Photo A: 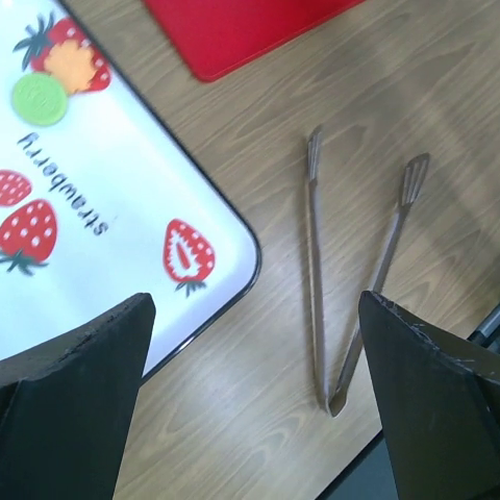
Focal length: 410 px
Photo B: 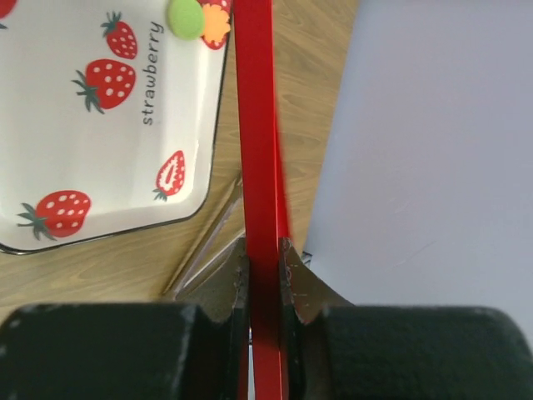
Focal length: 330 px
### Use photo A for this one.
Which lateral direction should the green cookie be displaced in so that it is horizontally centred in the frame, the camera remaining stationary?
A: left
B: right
B

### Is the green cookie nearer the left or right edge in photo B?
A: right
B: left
B

